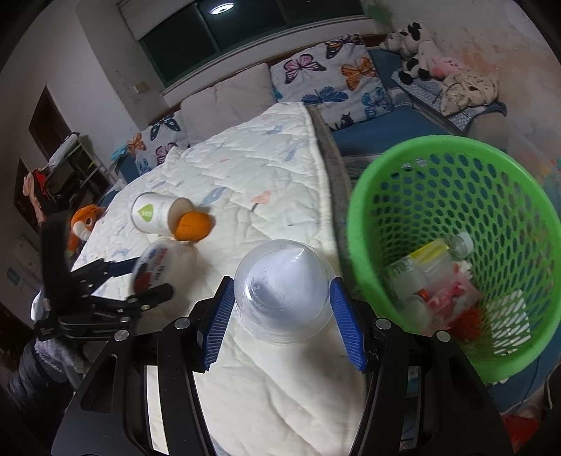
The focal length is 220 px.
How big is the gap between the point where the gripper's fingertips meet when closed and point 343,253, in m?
0.07

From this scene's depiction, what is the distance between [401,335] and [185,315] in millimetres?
196

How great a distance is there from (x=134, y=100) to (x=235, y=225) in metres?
1.90

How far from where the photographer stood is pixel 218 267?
0.22 metres

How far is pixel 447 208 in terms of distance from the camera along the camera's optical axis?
26.6cm

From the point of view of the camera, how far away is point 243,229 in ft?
0.78

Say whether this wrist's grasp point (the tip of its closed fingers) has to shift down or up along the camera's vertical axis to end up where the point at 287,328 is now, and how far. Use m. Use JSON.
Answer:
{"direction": "down", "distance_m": 0.024}

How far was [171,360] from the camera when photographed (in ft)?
0.17

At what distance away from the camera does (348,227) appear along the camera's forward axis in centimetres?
18.0

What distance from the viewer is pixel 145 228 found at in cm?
26.7

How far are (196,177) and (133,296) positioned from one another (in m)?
0.29

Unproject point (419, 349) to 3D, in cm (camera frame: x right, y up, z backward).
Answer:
(5.3, -4.7, -6.0)

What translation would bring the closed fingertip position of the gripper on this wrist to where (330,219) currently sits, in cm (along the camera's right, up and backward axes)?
(4.5, 4.3, -7.6)

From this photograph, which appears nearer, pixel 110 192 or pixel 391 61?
pixel 391 61

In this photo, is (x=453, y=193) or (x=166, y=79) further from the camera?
(x=166, y=79)

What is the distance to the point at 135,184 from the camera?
0.62 metres

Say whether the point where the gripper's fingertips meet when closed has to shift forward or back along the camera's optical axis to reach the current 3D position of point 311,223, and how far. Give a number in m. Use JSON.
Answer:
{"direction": "forward", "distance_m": 0.076}

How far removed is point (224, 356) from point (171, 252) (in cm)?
12.9

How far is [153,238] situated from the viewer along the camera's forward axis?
0.32 metres

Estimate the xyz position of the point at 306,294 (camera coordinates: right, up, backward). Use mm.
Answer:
(14, -39, -122)

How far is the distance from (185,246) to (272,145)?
0.23 meters

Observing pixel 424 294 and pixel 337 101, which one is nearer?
pixel 424 294

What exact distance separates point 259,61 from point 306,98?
3.206ft

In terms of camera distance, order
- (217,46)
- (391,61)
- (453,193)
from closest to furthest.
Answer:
(453,193) → (391,61) → (217,46)

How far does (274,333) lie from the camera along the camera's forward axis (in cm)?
12.1

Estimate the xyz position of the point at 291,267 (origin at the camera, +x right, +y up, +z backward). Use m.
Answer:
(0.005, -0.025, -0.128)

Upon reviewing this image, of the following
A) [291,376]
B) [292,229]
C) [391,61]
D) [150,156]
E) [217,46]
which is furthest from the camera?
[217,46]
